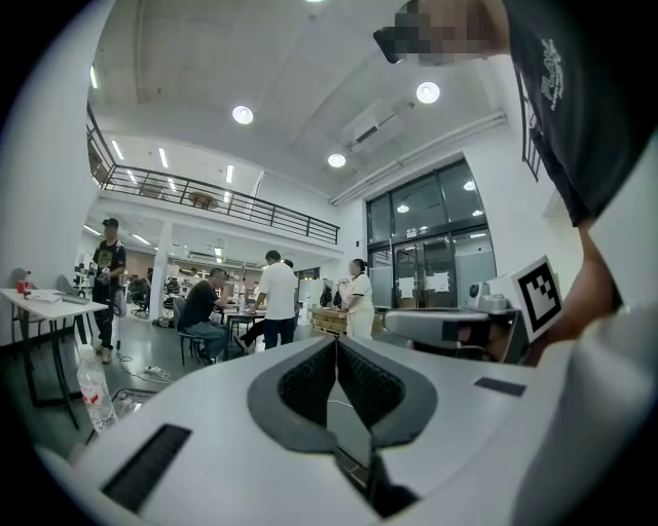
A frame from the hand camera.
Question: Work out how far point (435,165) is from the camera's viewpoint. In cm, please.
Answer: 341.2 centimeters

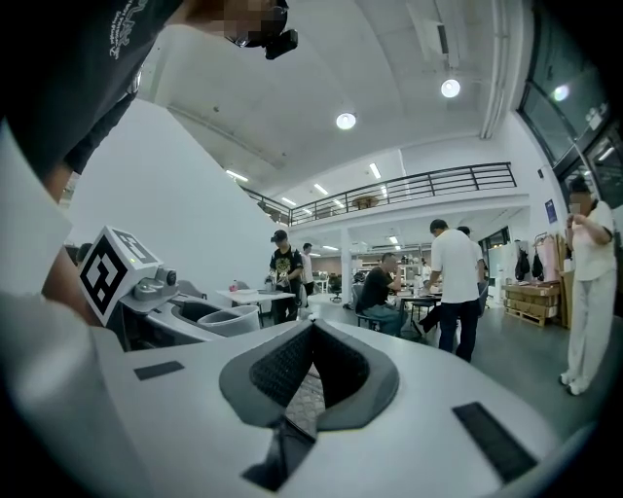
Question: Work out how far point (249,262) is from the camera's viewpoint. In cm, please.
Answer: 281.4 centimeters

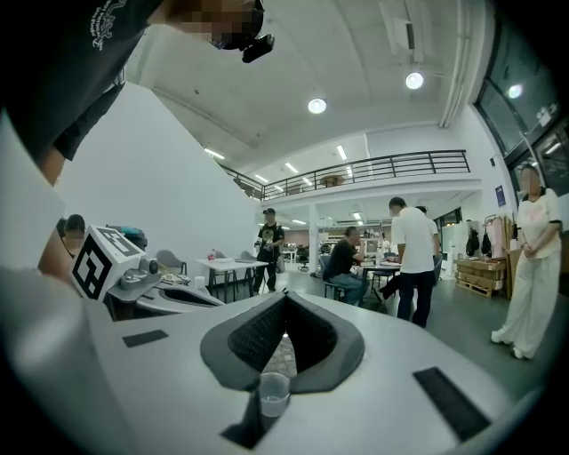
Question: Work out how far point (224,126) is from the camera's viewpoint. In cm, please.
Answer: 463.9 centimeters

